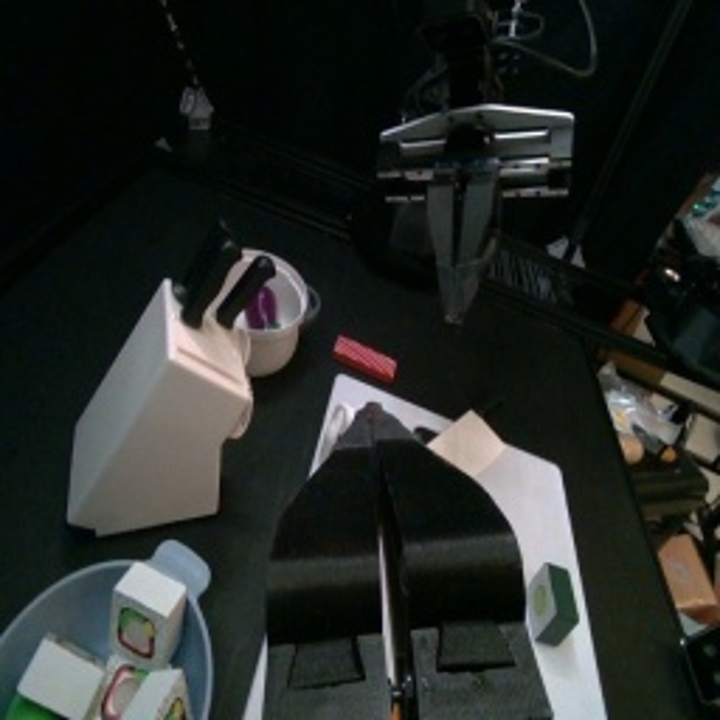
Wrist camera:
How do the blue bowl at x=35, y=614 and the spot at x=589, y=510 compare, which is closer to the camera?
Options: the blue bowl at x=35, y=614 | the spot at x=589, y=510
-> the blue bowl at x=35, y=614
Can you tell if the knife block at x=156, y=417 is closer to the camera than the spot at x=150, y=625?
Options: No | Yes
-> No
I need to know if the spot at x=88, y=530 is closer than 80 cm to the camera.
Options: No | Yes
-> Yes
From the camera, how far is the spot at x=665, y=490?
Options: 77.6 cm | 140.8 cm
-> 77.6 cm
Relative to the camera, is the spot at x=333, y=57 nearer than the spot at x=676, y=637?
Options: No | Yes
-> No
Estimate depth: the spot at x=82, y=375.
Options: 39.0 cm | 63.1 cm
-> 39.0 cm
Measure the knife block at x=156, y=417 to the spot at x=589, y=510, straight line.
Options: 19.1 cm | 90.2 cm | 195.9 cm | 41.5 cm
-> 41.5 cm
